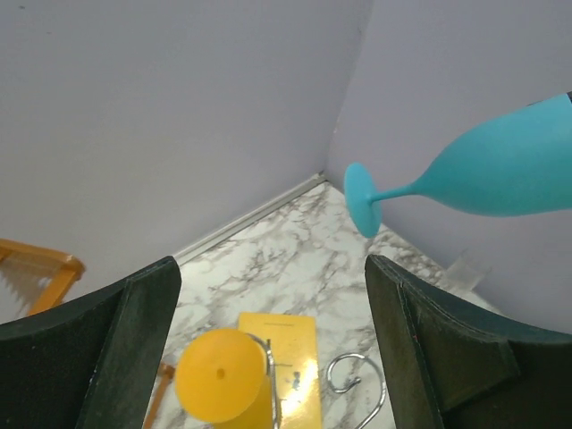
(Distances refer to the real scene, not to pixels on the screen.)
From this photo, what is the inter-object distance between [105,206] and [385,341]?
1.841 ft

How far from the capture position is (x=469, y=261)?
612 mm

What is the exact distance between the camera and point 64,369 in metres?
0.072

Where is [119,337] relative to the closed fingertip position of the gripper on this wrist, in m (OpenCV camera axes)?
(-0.039, 0.013, -0.055)

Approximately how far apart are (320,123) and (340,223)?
0.259 meters

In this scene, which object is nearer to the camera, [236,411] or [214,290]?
[236,411]

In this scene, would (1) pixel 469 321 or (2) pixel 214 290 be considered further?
(2) pixel 214 290

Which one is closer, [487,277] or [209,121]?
[209,121]

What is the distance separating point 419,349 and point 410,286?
1.9cm

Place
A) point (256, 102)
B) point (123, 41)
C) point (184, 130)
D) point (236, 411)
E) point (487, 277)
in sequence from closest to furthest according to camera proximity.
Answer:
point (236, 411) < point (123, 41) < point (184, 130) < point (256, 102) < point (487, 277)

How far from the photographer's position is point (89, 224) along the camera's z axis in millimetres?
567

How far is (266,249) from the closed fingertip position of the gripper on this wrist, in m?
0.663

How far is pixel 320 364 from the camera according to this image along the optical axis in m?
0.647

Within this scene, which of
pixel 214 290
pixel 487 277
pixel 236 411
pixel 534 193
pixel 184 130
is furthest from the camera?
pixel 487 277

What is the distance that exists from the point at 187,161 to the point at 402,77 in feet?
1.612

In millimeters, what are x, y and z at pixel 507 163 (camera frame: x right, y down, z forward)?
(150, -39, 240)

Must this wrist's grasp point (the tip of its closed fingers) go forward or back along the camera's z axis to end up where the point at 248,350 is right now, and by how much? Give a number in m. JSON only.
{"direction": "forward", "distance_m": 0.152}

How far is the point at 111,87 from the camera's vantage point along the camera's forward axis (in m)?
0.457

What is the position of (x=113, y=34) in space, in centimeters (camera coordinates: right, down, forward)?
(-21.4, -22.4, 42.0)

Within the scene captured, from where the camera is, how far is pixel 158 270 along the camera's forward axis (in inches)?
4.85

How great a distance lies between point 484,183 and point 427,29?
56.3 cm

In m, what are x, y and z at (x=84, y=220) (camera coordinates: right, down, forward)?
(-0.327, 0.002, 0.555)

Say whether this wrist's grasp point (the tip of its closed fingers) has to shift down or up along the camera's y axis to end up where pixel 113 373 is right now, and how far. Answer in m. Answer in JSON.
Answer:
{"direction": "down", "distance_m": 0.022}

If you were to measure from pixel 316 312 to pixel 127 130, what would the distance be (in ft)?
1.583

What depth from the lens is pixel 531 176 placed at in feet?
0.766

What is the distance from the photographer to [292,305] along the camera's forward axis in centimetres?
72.1

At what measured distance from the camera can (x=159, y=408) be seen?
557 millimetres
